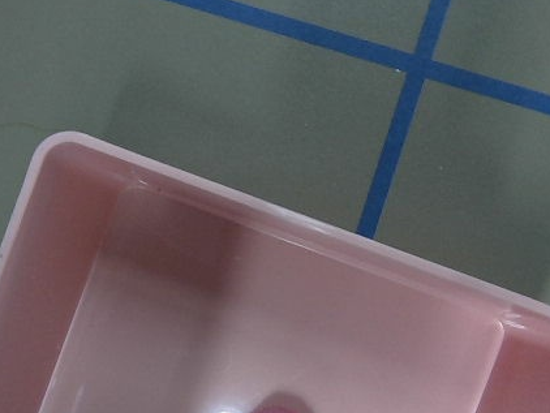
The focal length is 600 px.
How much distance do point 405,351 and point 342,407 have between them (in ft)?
0.149

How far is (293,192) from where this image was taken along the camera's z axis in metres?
0.329

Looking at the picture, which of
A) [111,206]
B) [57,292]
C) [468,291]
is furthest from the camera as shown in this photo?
[111,206]

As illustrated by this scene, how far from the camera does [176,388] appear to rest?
0.321 m

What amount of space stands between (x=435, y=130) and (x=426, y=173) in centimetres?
2.4

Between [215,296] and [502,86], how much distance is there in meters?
0.191

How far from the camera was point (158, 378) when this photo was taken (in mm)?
321

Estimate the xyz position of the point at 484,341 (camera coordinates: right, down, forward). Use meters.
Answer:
(0.111, 0.072, 0.324)

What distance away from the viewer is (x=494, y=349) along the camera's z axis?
0.324 m

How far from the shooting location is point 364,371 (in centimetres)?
32.2

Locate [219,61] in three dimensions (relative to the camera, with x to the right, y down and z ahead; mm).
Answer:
(-30, -79, 331)

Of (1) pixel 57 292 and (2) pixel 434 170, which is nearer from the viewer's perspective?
(1) pixel 57 292

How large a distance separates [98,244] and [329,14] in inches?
6.90

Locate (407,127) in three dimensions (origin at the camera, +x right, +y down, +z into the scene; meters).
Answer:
(0.071, -0.043, 0.331)

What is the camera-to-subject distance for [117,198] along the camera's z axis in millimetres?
321

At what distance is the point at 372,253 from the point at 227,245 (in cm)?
10.9

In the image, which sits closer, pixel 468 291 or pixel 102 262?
pixel 468 291

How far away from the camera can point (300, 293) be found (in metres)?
0.323

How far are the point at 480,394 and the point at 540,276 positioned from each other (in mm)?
71

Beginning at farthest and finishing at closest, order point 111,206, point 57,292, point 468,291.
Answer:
point 111,206
point 57,292
point 468,291

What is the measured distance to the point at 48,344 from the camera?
11.74 inches

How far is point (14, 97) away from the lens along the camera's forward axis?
1.081 feet
